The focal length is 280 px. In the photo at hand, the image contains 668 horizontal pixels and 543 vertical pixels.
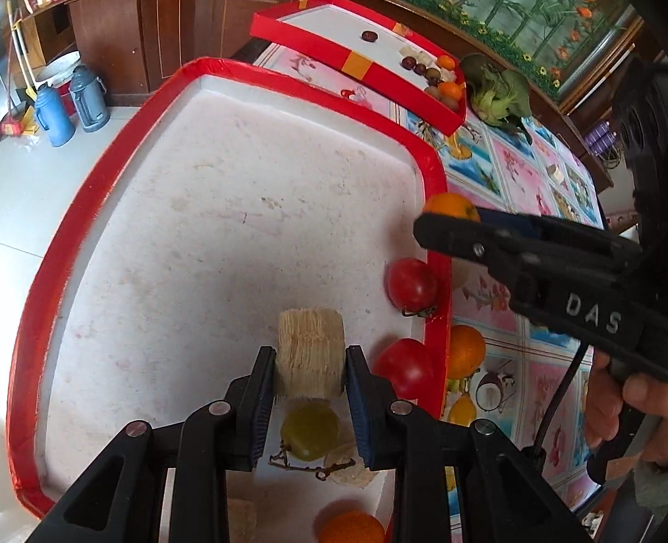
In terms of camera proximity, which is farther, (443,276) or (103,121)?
(103,121)

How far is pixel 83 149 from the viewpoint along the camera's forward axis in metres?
0.837

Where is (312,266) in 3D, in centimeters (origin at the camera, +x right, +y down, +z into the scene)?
(-1.2, -0.3, 15.6)

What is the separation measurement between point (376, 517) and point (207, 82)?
1.037 ft

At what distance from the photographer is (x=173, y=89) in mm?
137

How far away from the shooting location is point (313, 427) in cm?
10.9

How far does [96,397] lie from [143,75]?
145.2cm

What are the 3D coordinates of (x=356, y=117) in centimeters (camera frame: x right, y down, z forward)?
(1.9, -11.7, 19.2)

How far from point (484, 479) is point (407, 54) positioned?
0.461 meters

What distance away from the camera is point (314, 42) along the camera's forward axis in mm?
223

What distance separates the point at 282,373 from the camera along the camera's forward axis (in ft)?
0.330

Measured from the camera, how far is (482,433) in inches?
2.46

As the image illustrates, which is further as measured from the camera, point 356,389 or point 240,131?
point 240,131

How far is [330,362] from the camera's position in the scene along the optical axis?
0.103 metres

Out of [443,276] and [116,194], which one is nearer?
[116,194]

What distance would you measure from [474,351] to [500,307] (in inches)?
3.32

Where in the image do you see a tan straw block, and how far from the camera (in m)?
[310, 354], 0.103 m

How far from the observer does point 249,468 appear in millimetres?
61
